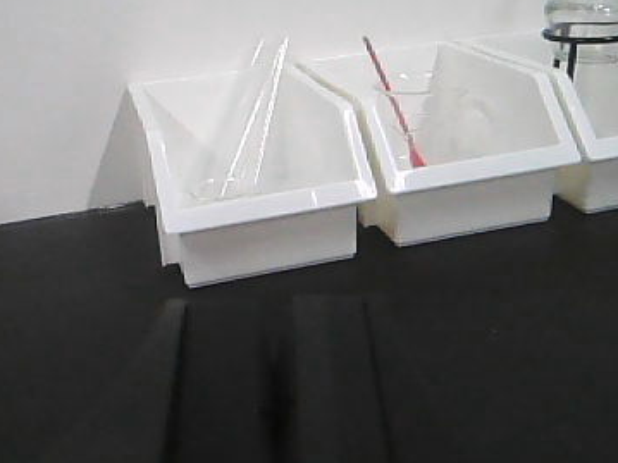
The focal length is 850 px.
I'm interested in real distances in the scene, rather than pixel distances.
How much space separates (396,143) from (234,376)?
657mm

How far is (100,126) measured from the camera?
2.487ft

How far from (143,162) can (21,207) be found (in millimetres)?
119

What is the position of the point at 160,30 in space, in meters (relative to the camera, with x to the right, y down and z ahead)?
(-0.133, -0.181, 0.743)

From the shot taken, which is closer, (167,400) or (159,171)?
(167,400)

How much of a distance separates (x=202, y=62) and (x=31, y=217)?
21.0cm

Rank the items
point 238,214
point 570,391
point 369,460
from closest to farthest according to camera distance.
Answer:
point 369,460, point 570,391, point 238,214

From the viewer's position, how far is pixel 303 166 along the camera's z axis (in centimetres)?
70.2

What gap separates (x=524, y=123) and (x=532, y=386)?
264mm

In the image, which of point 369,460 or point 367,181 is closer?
point 369,460

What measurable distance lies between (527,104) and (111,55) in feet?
1.18

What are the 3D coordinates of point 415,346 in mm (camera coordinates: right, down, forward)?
(64, 69, 525)

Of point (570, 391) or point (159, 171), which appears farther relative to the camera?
point (159, 171)

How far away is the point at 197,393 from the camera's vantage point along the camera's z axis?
9.6cm

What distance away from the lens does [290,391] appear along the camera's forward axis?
0.311ft

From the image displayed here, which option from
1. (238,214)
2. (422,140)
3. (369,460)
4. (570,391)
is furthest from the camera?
(422,140)

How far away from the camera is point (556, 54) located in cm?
72.4

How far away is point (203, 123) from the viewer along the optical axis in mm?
771

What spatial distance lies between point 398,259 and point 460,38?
0.30 m

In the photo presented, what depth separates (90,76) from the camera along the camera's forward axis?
74.0 cm

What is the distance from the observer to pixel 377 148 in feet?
2.02

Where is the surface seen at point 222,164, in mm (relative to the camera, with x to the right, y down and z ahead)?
(-78, -61, 766)

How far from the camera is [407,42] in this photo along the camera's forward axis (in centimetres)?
81.7
